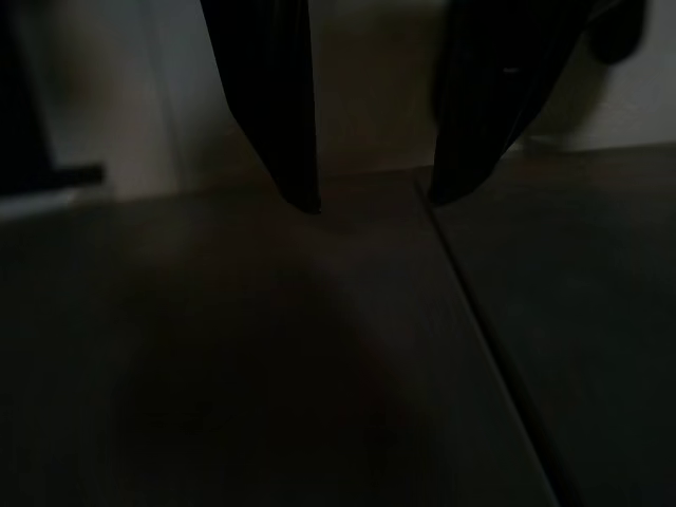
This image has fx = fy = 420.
Measure the straight-line distance from the point at (x=161, y=54) to the point at (x=156, y=44). Use cm.
Answer: 1.4
So is the point at (x=144, y=130) further from the camera than 40 cm, would you say? Reply YES or NO.
Answer: YES
What distance separates the point at (x=156, y=44) from the camera, in cm?
Answer: 61.9
Judging from the image, how far is the point at (x=161, y=131) from the point at (x=150, y=138), in cm?
Answer: 2.3
checking depth order, the point at (x=623, y=77) or the point at (x=150, y=138) nearer the camera?
Answer: point at (x=623, y=77)
The point at (x=161, y=131) closer than 100 cm to the lens? Reply YES or NO.
Answer: YES
Camera-to-point at (x=161, y=54) range, in cm?
Answer: 62.2
Quick one: depth of the point at (x=170, y=38), in cm?
Answer: 61.4
